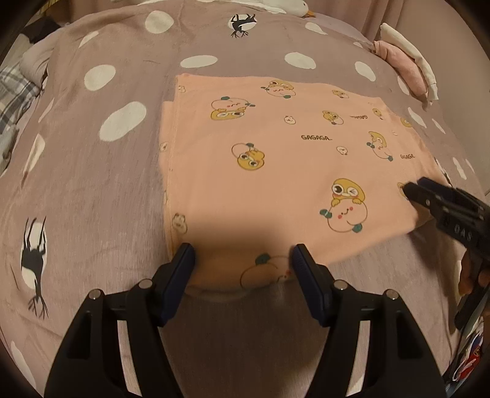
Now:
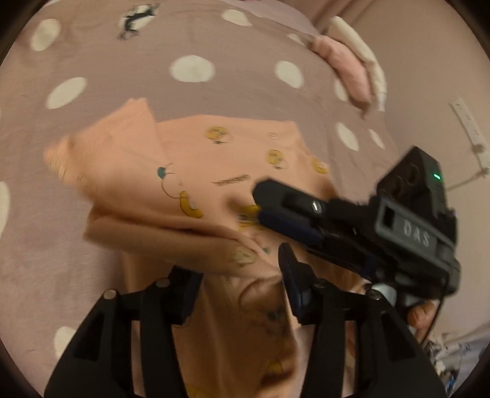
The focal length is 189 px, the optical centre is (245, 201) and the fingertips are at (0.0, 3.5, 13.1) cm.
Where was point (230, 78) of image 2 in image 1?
[327, 69]
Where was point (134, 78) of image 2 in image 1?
[260, 60]
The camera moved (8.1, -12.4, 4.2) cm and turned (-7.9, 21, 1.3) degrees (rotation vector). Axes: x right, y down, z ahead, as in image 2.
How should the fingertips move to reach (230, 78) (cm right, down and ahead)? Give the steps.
In image 1: (327, 69)
Lens distortion: too large to triangulate
Depth ~ 25.1 cm
Right of the camera ~ -2.4 cm
Down from the camera ~ -19.2 cm
From the fingertips = (right, down, depth) - fingertips = (-2.4, -19.2, 25.1) - (0.0, 3.5, 13.1) = (-2.4, -22.7, 12.0) cm
Between the fingers? no
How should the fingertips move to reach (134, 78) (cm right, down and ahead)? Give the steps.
In image 1: (260, 60)
Lens distortion: too large to triangulate
Depth ~ 18.7 cm
Right of the camera ~ -15.4 cm
Down from the camera ~ -17.1 cm
From the fingertips = (right, down, depth) - fingertips = (-15.4, -17.1, 18.7) - (0.0, 3.5, 13.1) = (-15.4, -20.6, 5.6) cm
Between the fingers? no
